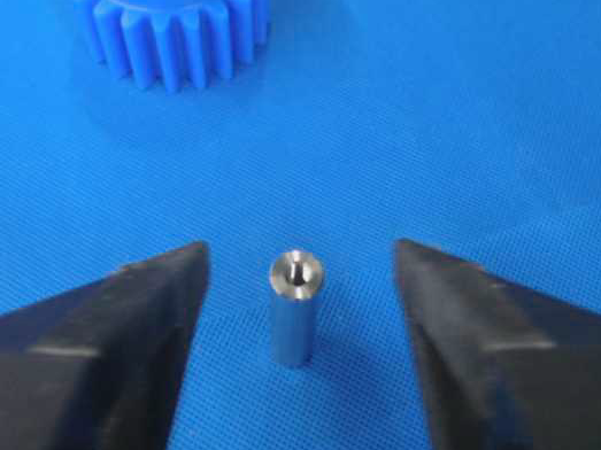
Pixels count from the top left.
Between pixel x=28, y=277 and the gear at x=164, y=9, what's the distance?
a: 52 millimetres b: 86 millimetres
b
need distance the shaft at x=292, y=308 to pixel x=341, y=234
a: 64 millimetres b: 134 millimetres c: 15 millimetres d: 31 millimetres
a
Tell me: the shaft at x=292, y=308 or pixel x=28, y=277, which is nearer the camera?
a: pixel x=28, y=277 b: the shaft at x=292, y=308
b
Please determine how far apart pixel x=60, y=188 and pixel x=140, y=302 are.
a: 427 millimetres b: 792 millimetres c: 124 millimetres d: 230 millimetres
c
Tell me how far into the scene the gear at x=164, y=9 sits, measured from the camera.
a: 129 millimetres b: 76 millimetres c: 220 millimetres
c
